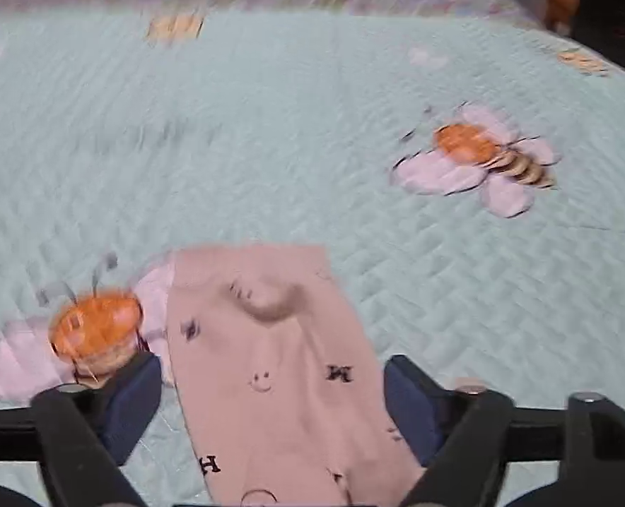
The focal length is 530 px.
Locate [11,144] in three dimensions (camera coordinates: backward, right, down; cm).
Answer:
(-38.5, -25.1, -9.1)

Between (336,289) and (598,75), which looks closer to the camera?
(336,289)

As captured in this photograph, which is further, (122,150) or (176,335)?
(122,150)

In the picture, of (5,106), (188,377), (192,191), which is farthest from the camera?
(5,106)

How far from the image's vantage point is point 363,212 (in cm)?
34.6

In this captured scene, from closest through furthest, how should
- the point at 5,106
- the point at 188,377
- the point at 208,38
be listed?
the point at 188,377, the point at 5,106, the point at 208,38

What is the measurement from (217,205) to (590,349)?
0.25 m

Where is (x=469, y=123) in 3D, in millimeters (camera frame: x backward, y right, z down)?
(-457, 144, -117)

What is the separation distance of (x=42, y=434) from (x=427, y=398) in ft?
0.24

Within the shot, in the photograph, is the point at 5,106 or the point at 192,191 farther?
the point at 5,106

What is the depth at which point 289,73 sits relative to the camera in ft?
1.68

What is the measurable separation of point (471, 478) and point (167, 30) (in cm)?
65.5

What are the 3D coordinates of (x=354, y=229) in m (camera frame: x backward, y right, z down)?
(-0.331, 0.026, -0.015)

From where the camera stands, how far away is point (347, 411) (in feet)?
0.76

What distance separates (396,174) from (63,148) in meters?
0.26

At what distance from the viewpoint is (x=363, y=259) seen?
31.2cm

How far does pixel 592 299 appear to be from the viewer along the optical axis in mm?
299

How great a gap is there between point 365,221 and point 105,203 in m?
0.17

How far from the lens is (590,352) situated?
0.27m

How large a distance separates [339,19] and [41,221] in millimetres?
509

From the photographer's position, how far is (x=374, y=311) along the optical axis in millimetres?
281

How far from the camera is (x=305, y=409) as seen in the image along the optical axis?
232 mm

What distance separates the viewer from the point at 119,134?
0.40 meters
